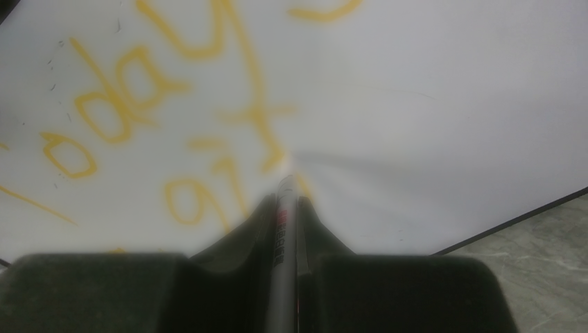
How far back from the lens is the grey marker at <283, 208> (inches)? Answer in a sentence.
That's 4.9 in.
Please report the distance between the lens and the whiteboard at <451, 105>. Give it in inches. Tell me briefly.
Around 6.7 in.
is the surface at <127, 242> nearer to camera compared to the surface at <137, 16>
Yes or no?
no
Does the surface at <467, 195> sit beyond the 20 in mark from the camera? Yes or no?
no
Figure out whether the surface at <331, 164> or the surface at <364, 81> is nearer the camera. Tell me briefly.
the surface at <364, 81>
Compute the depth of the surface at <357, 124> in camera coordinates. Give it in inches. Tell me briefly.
Depth: 6.9 in.
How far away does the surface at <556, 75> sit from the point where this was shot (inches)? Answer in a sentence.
That's 6.3 in.
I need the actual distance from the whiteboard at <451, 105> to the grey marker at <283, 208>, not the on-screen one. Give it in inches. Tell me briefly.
~4.5 in
